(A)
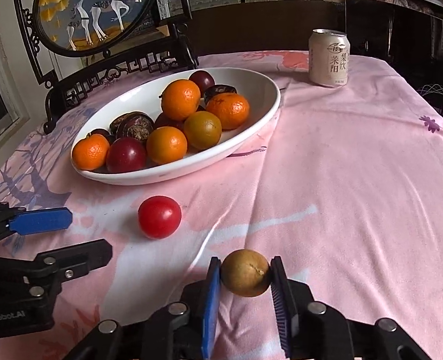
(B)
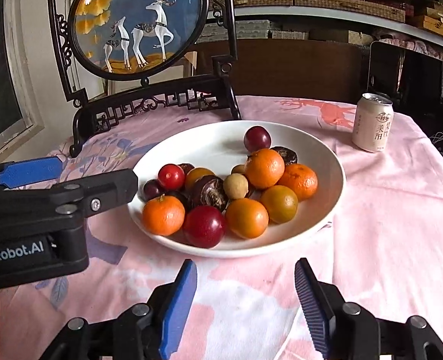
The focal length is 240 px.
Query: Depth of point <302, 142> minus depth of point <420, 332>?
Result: Roughly 27.7 cm.
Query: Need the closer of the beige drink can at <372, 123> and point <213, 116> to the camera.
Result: The beige drink can at <372, 123>.
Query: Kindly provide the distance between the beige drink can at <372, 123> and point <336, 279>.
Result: Roughly 26.3 cm.
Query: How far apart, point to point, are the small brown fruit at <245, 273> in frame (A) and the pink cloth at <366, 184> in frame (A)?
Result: Roughly 12.9 cm.
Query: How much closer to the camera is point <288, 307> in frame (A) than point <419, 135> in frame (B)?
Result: 29.5 cm.
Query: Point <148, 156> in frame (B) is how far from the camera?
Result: Roughly 31.6 cm.
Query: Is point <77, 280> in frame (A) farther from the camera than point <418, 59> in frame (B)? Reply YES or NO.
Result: NO.
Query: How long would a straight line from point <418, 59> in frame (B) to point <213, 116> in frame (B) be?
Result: Roughly 92.8 cm.
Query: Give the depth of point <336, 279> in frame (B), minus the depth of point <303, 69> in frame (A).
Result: -22.4 cm.
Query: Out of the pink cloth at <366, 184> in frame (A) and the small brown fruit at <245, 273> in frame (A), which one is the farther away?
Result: The pink cloth.
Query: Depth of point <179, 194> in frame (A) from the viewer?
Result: Roughly 19.6 cm.
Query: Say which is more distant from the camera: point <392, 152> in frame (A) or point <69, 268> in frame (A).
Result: Point <392, 152> in frame (A).
